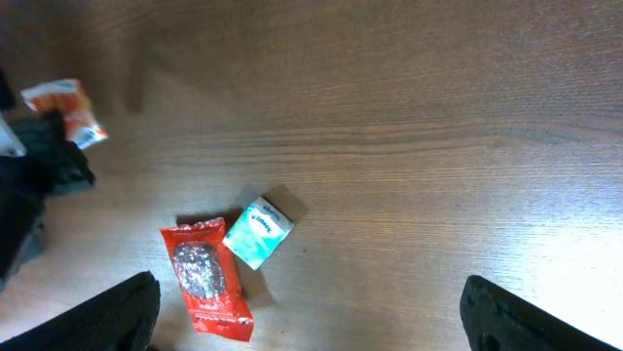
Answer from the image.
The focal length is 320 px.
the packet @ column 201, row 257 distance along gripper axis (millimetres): 241
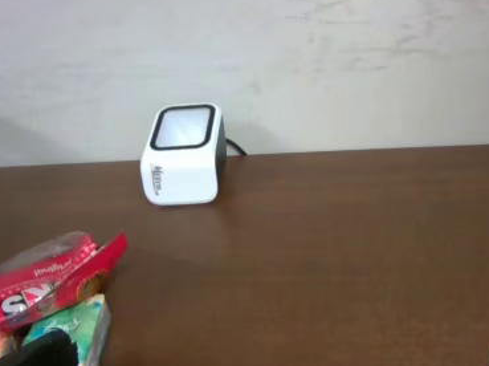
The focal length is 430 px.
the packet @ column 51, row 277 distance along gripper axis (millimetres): 205
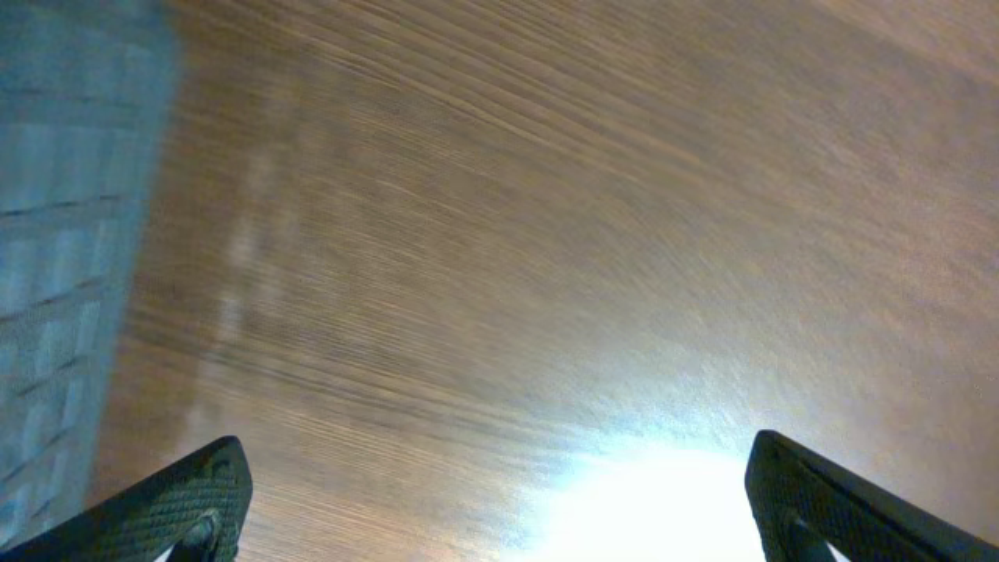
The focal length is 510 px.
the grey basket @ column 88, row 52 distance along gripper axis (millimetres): 105
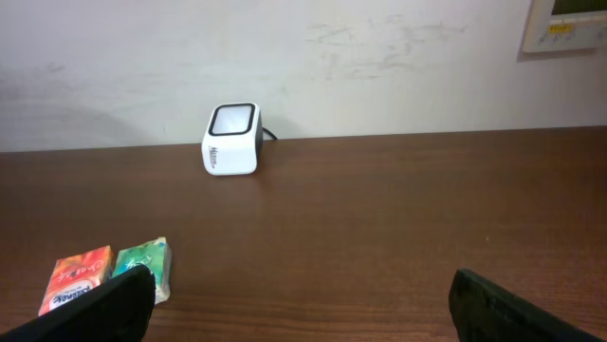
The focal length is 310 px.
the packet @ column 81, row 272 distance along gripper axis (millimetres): 167
